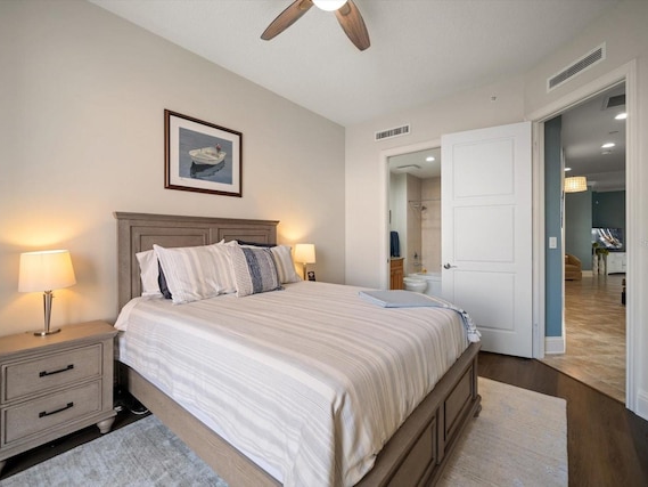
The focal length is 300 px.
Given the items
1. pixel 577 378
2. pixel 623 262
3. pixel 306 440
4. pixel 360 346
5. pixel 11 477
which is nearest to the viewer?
pixel 306 440

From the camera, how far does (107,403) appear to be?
178 cm

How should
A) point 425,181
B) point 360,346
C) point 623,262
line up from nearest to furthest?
point 360,346, point 425,181, point 623,262

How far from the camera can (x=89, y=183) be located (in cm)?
208

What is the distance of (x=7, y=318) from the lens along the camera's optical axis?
5.75ft

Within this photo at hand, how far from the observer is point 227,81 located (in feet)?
9.65

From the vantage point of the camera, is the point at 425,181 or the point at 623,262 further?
the point at 623,262

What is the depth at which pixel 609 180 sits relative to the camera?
8.03 meters

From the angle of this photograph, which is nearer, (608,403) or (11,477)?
(11,477)

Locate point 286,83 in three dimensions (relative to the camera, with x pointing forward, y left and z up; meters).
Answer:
(3.24, 0.42, 1.75)

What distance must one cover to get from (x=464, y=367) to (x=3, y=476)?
247cm

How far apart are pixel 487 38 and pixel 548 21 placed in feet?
1.34

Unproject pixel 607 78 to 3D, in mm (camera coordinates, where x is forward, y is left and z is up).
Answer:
(2255, -2106, 1229)

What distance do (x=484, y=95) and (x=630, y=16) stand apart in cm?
130

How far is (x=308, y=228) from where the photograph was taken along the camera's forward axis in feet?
12.7

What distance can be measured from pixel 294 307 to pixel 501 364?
7.60ft

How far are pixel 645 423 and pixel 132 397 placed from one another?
3.45 metres

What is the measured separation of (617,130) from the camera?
4530mm

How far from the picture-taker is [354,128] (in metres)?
4.39

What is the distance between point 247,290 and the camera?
2.25 m

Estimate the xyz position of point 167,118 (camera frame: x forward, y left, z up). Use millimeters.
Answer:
(2477, 1321, 1058)

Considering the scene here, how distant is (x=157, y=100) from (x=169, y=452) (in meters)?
2.53

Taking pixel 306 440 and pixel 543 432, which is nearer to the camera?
pixel 306 440
